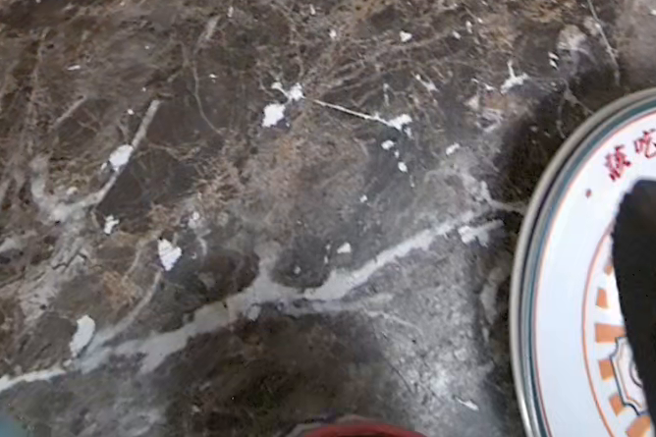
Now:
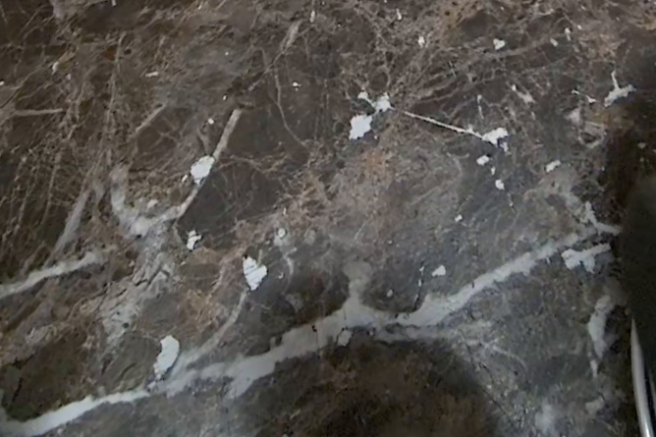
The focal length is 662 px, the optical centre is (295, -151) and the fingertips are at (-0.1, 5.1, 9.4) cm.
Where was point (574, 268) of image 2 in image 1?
[469, 243]
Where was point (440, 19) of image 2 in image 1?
[351, 13]
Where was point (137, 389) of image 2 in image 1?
[53, 367]
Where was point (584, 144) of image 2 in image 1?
[482, 129]
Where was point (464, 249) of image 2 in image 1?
[369, 228]
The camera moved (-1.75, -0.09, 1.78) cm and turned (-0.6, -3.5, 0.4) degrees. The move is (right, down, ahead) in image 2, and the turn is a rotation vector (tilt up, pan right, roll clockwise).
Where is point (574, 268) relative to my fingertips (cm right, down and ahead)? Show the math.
In image 1: (469, 243)
Lens distortion: small
Corrected for the turn = (469, 243) rotated by (0.6, 3.5, -0.4) degrees = (515, 239)
Shift in x = 515 - 574 = -59 px
Pixels from centre = 515 - 295 = 220 px
Depth = (focal length * move right - pixels from centre * move ahead) / shift = (662 * (-1.75) - 220 * 1.78) / (-59) = (-1158.5 - 391.6) / (-59) = -1550.1 / (-59) = 26.3 cm
Right of the camera ≈ 11.1 cm
Down from the camera ≈ 15.6 cm
Offset = (right, down, depth) - fingertips = (11.1, 15.6, 26.3) - (-0.1, 5.1, 9.4) = (11.2, 10.5, 16.9) cm
Would the fingertips close on that exact spot? no
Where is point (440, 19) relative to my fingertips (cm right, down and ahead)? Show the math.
In image 1: (351, 13)
Lens distortion: small
Corrected for the turn = (351, 13) rotated by (0.6, 3.5, -0.4) degrees = (393, 6)
Shift in x = 393 - 440 = -47 px
Pixels from centre = 393 - 295 = 98 px
Depth = (focal length * move right - pixels from centre * move ahead) / shift = (662 * (-1.75) - 98 * 1.78) / (-47) = (-1158.5 - 174.44) / (-47) = -1332.94 / (-47) = 28.4 cm
Right of the camera ≈ 6.2 cm
Down from the camera ≈ 6.8 cm
Offset = (right, down, depth) - fingertips = (6.2, 6.8, 28.4) - (-0.1, 5.1, 9.4) = (6.3, 1.7, 19.0) cm
Would the fingertips close on that exact spot? no
